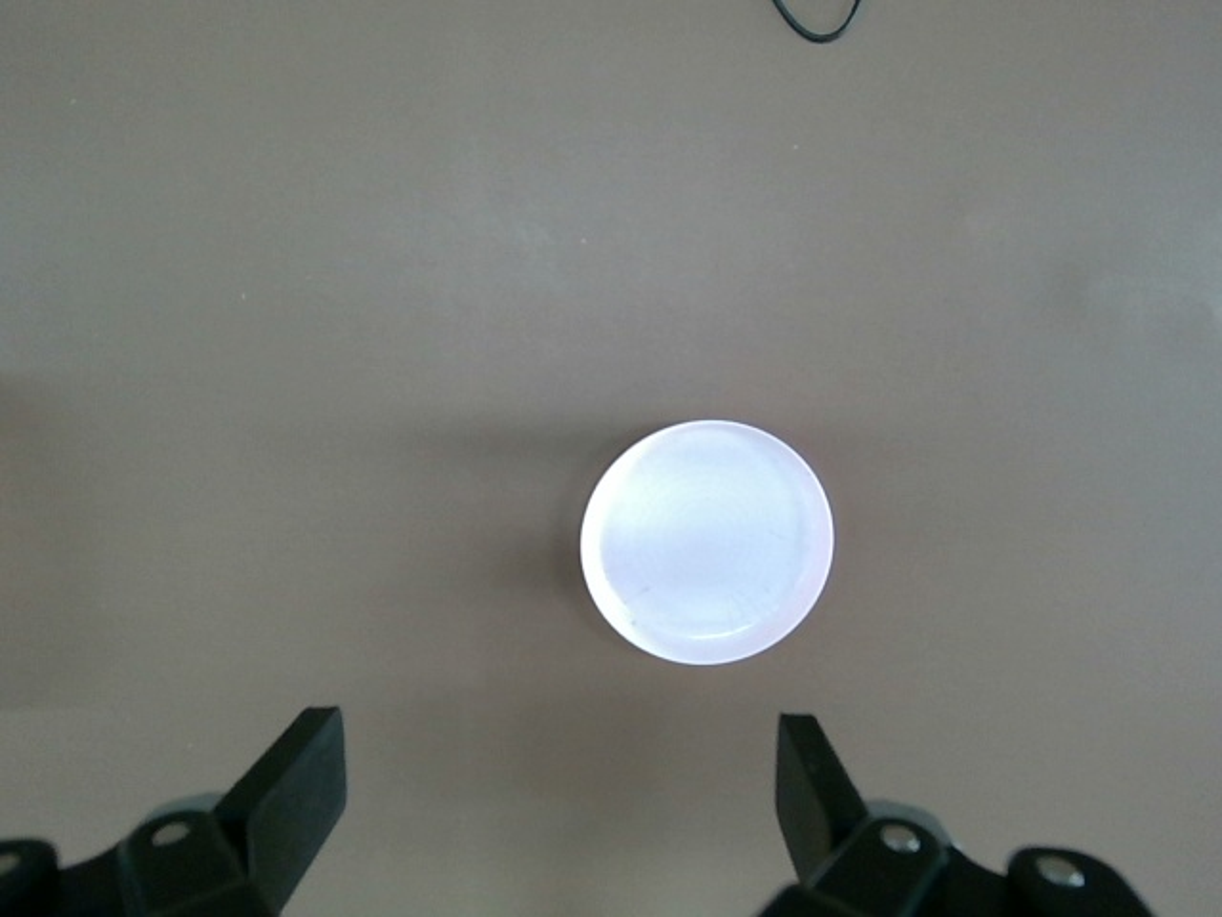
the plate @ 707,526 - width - 18.5 cm
